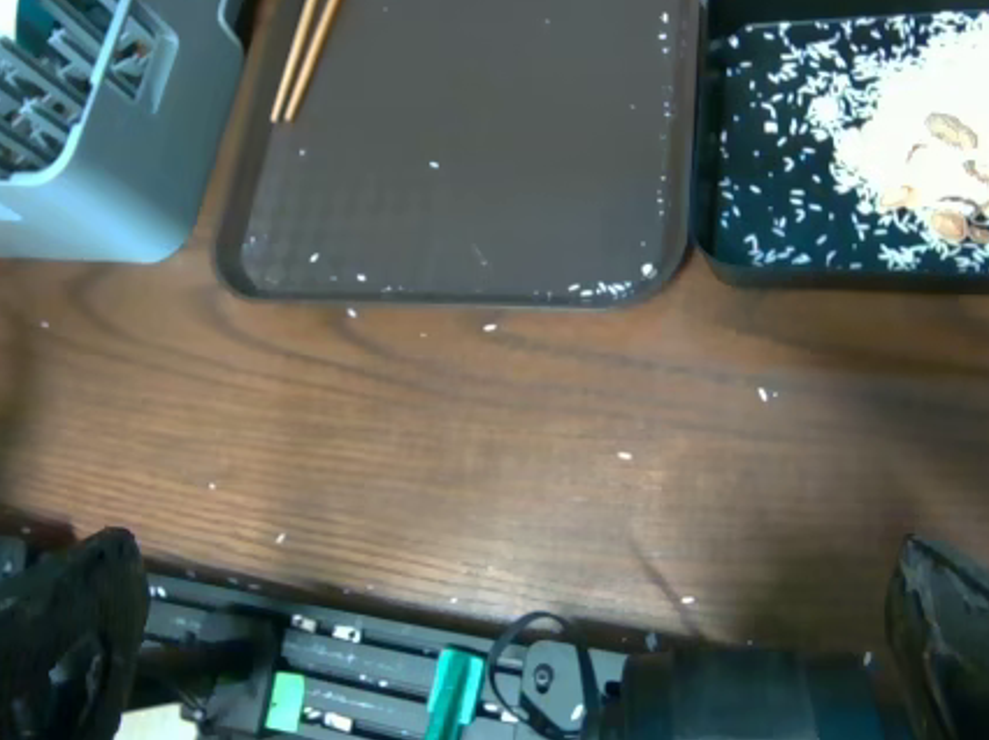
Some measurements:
Which gripper-frame move puts the fingers right at the black tray @ (x=867, y=1), in cm?
right by 19.7cm, then up by 6.2cm, then forward by 38.1cm
